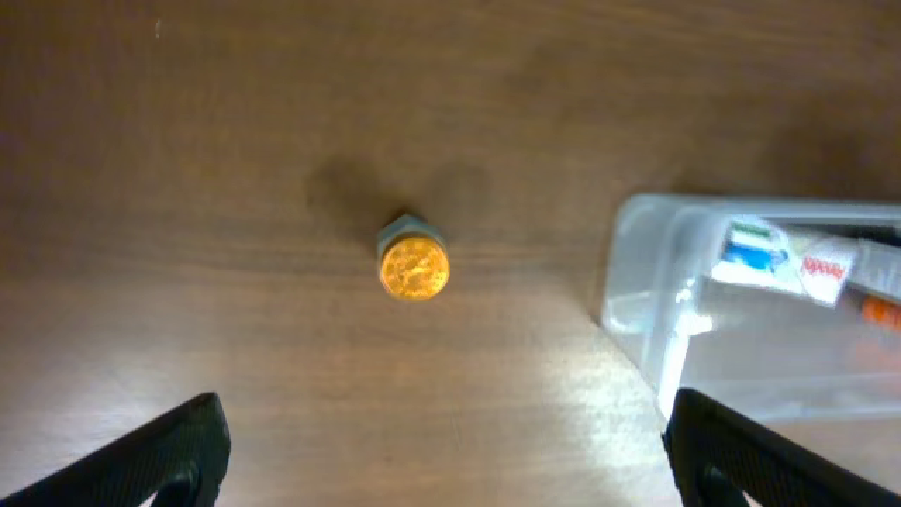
> Determine whether the gold lid is narrower than 0.09 m. Return a boolean.
true
